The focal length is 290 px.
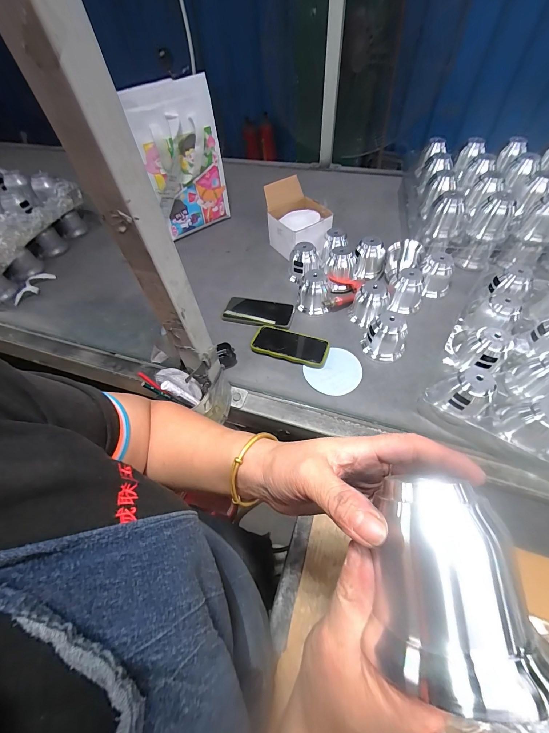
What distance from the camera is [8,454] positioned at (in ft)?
0.50

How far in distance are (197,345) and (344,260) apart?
1.439 feet

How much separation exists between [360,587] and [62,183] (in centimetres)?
132.7

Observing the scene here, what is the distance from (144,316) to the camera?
0.73 metres

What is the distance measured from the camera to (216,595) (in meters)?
0.21

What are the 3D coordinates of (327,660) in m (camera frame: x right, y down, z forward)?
(0.027, 0.151, 0.149)

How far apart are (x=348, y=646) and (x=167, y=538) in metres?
0.12

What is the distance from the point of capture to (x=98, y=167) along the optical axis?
0.24 meters

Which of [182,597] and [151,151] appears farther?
[151,151]

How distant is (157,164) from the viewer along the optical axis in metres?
0.78

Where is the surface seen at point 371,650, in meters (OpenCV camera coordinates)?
(0.049, 0.144, 0.147)

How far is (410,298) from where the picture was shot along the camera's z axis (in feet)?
2.17

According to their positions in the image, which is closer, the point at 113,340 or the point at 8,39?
the point at 8,39

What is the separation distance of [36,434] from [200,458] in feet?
0.41

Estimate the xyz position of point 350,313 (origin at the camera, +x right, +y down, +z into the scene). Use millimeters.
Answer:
(183, -127, 700)

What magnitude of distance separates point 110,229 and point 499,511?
0.66 meters

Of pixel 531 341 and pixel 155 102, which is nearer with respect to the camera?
pixel 531 341

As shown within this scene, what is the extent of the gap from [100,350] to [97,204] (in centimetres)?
50.4

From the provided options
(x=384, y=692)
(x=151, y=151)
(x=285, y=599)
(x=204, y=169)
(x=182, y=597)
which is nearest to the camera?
(x=384, y=692)

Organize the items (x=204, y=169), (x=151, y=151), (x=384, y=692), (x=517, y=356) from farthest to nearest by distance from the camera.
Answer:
1. (x=204, y=169)
2. (x=151, y=151)
3. (x=517, y=356)
4. (x=384, y=692)

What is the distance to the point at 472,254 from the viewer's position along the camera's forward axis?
2.473ft

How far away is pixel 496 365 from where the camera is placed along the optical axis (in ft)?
1.76

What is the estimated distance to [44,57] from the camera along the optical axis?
0.621ft
